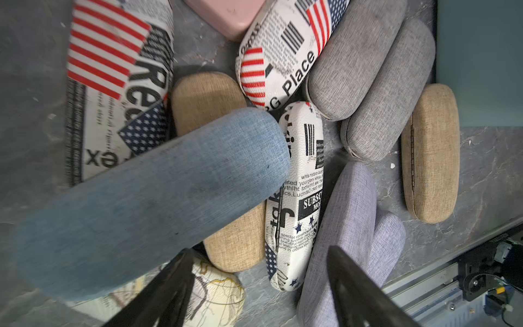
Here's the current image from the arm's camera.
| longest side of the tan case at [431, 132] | 155 mm. |
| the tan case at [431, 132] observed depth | 207 mm. |
